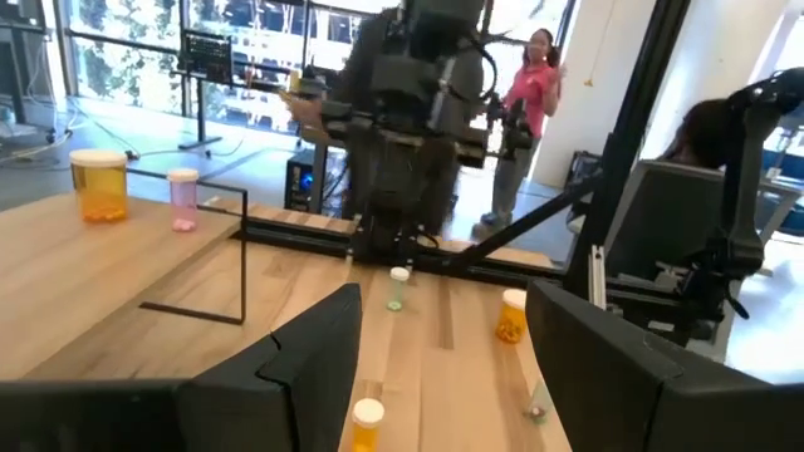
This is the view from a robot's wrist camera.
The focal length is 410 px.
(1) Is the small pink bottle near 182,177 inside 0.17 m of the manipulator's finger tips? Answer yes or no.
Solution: No.
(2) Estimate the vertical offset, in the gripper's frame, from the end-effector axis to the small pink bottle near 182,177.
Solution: Down 0.036 m.
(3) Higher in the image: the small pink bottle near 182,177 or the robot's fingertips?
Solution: The small pink bottle near 182,177.
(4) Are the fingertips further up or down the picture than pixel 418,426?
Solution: Up.
